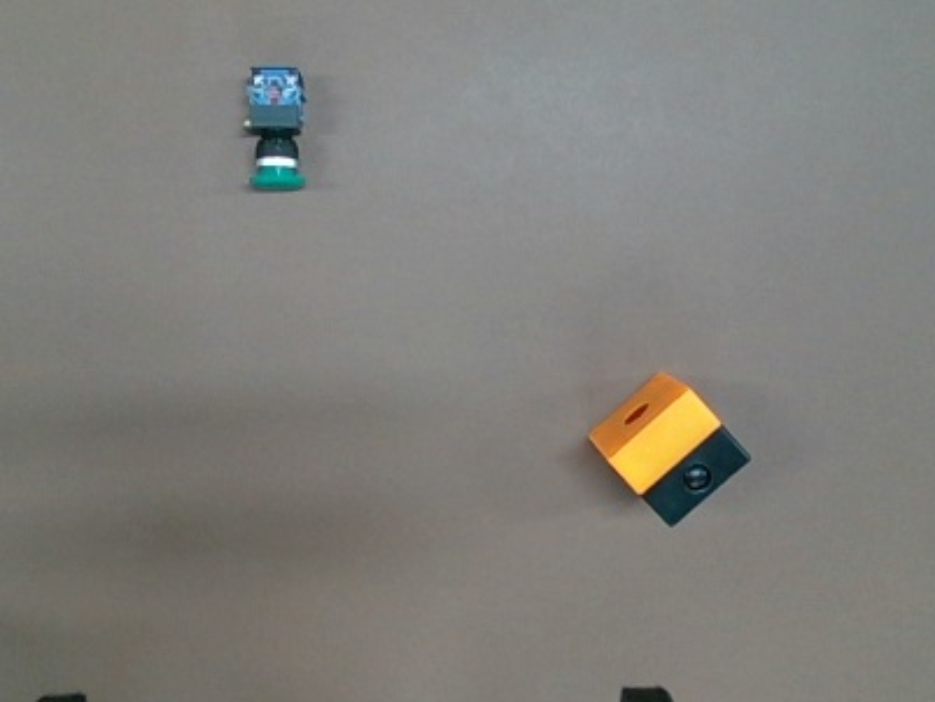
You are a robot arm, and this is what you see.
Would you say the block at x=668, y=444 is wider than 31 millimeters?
Yes
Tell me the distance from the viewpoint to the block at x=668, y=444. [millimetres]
589
